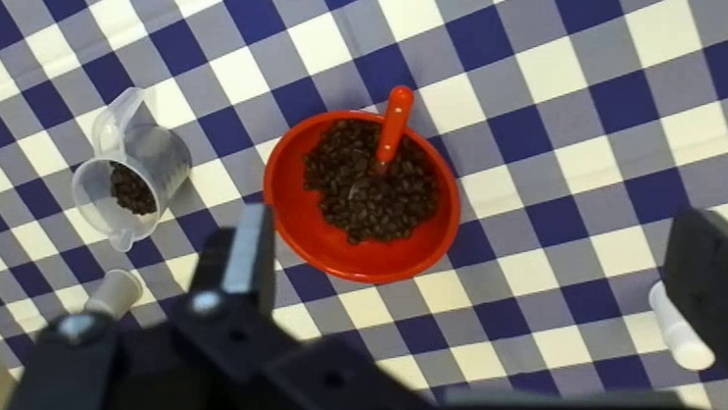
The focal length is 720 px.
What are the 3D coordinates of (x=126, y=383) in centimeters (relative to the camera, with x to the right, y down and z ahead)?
(-3.4, 2.6, 10.5)

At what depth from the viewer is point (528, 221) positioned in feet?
2.04

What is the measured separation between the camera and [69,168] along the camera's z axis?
714 millimetres

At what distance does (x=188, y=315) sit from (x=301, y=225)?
0.53 metres

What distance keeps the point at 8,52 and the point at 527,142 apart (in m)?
0.48

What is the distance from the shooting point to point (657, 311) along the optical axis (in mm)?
614

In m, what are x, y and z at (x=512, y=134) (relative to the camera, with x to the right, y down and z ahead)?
(0.120, -0.057, 0.586)

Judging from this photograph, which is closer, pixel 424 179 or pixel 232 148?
pixel 424 179

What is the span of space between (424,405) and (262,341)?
0.03m

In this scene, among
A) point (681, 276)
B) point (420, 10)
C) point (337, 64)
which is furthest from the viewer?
point (337, 64)

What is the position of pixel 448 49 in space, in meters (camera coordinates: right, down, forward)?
(0.066, -0.123, 0.560)

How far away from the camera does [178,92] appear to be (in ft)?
2.09

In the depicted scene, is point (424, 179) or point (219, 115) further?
point (219, 115)

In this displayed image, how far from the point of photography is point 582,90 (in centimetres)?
55.5

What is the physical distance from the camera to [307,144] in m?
0.61

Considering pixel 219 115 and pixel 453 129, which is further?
pixel 219 115

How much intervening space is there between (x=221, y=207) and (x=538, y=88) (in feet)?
1.04

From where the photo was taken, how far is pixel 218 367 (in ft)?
0.34

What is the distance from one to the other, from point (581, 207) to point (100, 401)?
556 millimetres

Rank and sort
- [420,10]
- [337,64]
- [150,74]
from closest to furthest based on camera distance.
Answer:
[420,10]
[337,64]
[150,74]

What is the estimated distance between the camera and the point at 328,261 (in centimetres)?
63.6

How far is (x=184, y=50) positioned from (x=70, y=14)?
4.42 inches

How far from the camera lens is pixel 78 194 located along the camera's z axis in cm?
65.1
